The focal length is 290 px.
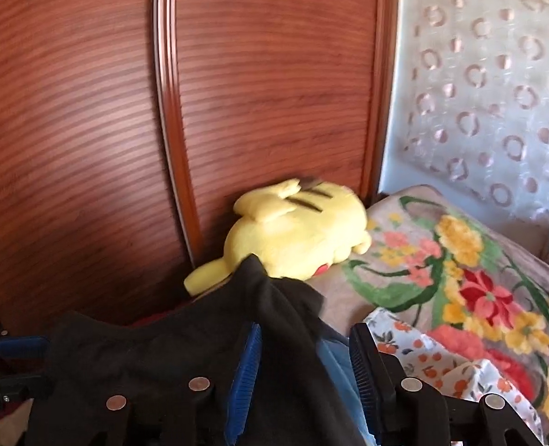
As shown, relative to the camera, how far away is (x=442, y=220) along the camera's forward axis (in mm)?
896

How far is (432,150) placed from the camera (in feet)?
5.381

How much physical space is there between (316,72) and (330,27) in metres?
0.156

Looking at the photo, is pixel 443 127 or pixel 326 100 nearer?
pixel 326 100

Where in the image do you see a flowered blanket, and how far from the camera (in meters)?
[514,305], 0.597 meters

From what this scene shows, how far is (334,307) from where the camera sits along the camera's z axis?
24.27 inches

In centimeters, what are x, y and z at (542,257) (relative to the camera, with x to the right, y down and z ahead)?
(149.1, 13.8, 106.4)

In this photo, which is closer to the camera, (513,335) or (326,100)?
(513,335)

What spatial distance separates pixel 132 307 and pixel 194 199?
38.4cm

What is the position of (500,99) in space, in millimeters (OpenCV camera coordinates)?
(1220, -754, 1122)

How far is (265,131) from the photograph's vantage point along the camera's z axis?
0.740 metres

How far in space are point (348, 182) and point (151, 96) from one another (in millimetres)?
740

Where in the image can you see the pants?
(195, 368)

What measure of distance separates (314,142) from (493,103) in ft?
4.019

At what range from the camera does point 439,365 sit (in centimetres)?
45.7

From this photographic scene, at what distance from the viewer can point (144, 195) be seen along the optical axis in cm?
66.2

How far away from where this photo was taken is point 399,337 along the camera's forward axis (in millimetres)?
529

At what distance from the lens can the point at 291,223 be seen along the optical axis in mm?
635

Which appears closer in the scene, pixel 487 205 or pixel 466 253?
pixel 466 253
